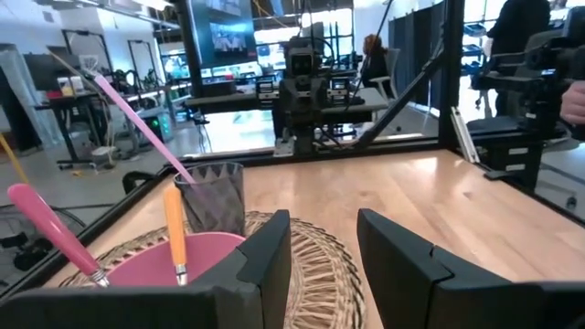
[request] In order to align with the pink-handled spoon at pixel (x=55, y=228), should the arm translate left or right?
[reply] left
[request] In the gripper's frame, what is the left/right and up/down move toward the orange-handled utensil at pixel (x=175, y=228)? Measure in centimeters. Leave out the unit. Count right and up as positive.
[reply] [-13.8, -11.3]
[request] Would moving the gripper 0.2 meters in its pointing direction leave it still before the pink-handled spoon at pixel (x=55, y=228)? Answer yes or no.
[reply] no
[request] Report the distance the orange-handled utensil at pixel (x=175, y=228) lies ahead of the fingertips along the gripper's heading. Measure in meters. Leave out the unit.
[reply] 0.177
